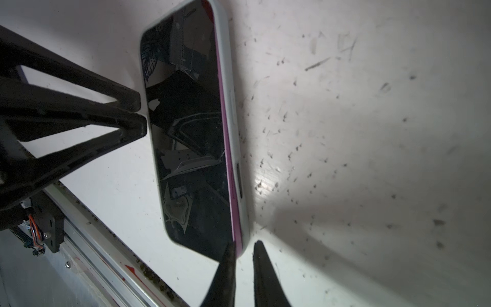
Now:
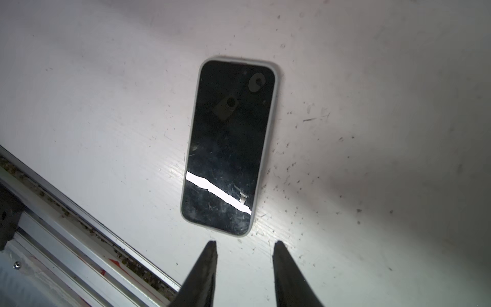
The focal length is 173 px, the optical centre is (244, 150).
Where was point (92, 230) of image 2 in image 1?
[114, 235]
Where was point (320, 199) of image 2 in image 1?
[352, 203]
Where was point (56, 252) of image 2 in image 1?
[89, 256]
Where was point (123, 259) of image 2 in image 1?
[141, 264]
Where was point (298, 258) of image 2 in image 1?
[323, 293]
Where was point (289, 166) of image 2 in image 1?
[292, 152]
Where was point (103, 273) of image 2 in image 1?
[123, 279]
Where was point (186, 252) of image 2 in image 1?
[184, 267]
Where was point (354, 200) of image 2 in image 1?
[426, 204]
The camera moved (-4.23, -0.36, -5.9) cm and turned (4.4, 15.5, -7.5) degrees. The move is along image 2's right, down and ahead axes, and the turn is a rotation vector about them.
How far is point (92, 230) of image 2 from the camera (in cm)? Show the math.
In image 1: (114, 235)
Lens distortion: small, but non-square pixels can throw off triangulation
Depth by eye ≈ 21.3 cm
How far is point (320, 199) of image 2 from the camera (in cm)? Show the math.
In image 1: (352, 203)
Lens distortion: small
With the camera's turn undone = (352, 203) rotated by (-4.4, -15.5, 7.5) degrees = (290, 221)
Shift in x = 290 - 320 = -30 px
Pixels from centre = 290 - 244 = 46 px
Depth = (focal length * move right - pixels from centre * move ahead) / shift = (173 * (-4.23) - 46 * (-5.9)) / (-30) = (-731.79 - (-271.4)) / (-30) = -460.39 / (-30) = 15.3 cm
